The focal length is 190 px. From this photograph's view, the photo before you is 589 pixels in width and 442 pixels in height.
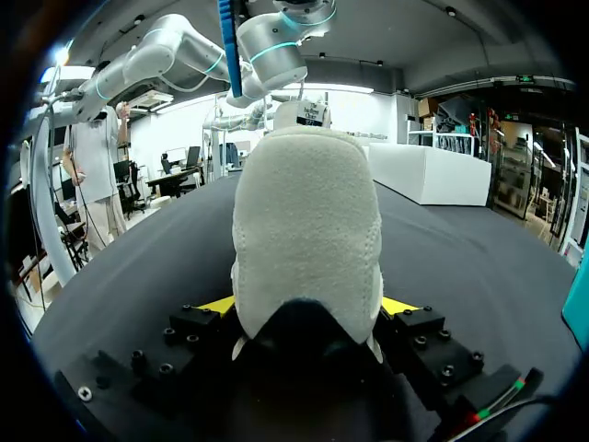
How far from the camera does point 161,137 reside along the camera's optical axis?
12.558 feet

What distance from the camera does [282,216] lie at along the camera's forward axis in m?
0.065

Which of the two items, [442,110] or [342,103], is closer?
[442,110]

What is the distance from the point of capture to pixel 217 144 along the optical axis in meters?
1.811

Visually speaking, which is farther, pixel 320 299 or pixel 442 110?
pixel 442 110

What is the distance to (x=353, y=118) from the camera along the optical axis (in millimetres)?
4054

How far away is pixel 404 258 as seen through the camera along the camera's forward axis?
0.684 ft

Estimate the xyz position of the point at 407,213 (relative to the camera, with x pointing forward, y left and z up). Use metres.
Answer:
(0.357, -0.201, 0.027)

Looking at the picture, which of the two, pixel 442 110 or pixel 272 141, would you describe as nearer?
pixel 272 141

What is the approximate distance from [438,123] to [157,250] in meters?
4.318

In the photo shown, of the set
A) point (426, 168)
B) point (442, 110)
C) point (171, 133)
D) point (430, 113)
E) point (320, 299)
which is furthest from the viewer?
point (171, 133)

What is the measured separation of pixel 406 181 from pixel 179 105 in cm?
570.5

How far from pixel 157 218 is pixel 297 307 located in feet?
1.459

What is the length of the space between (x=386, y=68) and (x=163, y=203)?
5.542m

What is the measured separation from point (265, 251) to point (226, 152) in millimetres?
3648

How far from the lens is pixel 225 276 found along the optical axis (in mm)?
180

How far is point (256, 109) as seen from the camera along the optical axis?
1289mm

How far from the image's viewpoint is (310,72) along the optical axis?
3492 millimetres

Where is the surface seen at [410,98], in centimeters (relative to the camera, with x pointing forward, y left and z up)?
(376.3, -272.6, 341.7)

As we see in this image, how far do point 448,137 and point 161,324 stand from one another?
13.484 feet

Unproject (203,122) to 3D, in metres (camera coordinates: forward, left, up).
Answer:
(1.543, 1.060, 1.061)

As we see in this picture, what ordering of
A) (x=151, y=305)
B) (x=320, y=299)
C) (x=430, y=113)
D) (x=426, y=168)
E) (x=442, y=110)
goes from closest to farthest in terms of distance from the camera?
1. (x=320, y=299)
2. (x=151, y=305)
3. (x=426, y=168)
4. (x=442, y=110)
5. (x=430, y=113)

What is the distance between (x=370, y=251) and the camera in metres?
0.068
